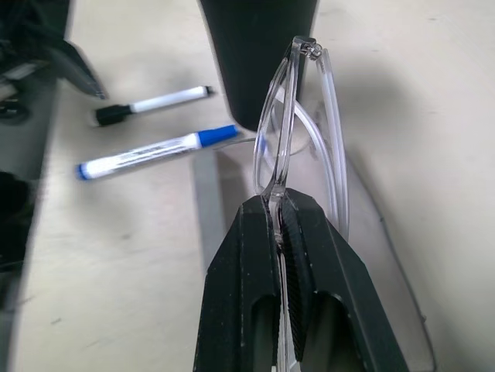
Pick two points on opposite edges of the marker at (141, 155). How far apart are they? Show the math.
Physical span ≈ 13.5 cm
Edges: (76, 174), (236, 128)
Span in the image = √((236 - 76)² + (174 - 128)²) = 166 px
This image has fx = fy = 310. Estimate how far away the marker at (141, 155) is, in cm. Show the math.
Depth = focal length · physical span / span in the image = 310 · 13.5 / 166 = 25.2 cm
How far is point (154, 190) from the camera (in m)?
0.235
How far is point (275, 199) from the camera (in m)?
0.096
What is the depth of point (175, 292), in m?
0.193
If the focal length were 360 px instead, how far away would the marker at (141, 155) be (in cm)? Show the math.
Depth = focal length · physical span / span in the image = 360 · 13.5 / 166 = 29.3 cm
